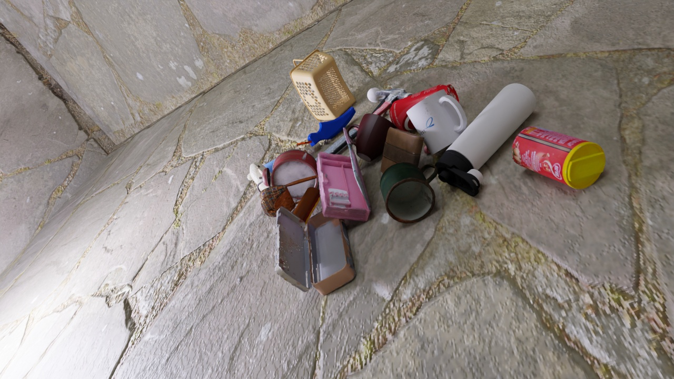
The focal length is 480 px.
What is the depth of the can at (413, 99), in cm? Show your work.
Edges: (390, 120), (457, 94)
Real size ≈ 15.9 cm
Size in pixels = √((457 − 390)² + (120 − 94)²) = 72 px
Depth = focal length × real size / size in pixels = 480 × 15.9 / 72 = 106.0 cm
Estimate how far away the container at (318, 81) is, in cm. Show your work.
Edges: (306, 56), (338, 117)
Real size ≈ 20.5 cm
Size in pixels = √((338 − 306)² + (117 − 56)²) = 69 px
Depth = focal length × real size / size in pixels = 480 × 20.5 / 69 = 142.6 cm
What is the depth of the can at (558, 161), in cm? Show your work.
Edges: (512, 145), (603, 171)
Real size ≈ 14.0 cm
Size in pixels = √((603 − 512)² + (171 − 145)²) = 95 px
Depth = focal length × real size / size in pixels = 480 × 14.0 / 95 = 70.7 cm
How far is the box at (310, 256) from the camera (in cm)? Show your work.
Edges: (320, 212), (320, 293)
Real size ≈ 14.9 cm
Size in pixels = 293 − 212 = 81 px
Depth = focal length × real size / size in pixels = 480 × 14.9 / 81 = 88.3 cm
